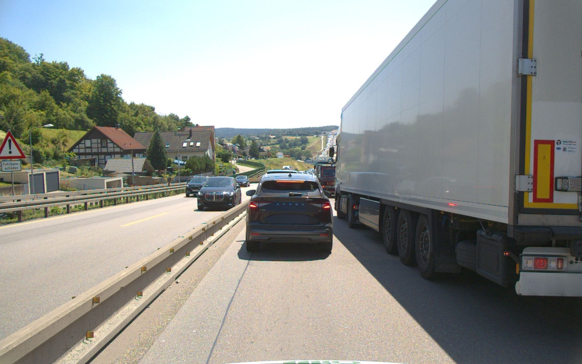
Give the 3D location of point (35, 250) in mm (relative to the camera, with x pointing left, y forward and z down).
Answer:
(5664, 10643, 1485)

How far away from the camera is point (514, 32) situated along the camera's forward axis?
15.4ft

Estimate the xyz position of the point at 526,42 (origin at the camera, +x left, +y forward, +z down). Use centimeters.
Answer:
(-213, 454, -121)

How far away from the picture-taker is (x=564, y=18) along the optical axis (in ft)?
13.8

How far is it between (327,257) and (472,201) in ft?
13.9

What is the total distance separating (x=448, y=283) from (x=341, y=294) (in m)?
1.71

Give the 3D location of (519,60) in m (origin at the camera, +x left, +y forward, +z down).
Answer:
(-2.13, 4.66, -1.08)

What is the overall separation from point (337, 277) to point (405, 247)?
201 centimetres

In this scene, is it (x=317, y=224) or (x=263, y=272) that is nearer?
(x=263, y=272)

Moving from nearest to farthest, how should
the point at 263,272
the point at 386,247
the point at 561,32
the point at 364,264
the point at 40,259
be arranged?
the point at 561,32
the point at 263,272
the point at 364,264
the point at 40,259
the point at 386,247

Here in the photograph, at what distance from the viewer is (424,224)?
8119 millimetres

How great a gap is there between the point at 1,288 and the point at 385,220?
7.10m

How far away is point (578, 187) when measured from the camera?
4160 millimetres

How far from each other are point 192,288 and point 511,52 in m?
5.00

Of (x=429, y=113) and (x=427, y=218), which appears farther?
(x=427, y=218)

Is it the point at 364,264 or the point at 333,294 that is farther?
the point at 364,264

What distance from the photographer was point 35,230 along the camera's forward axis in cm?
1500

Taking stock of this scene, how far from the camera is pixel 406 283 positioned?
23.8ft

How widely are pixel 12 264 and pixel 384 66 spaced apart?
27.4ft

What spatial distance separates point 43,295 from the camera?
656 centimetres

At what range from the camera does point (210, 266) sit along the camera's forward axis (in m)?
8.54

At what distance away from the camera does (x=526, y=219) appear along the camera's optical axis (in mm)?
4503

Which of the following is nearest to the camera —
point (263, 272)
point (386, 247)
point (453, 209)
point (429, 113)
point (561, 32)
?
point (561, 32)
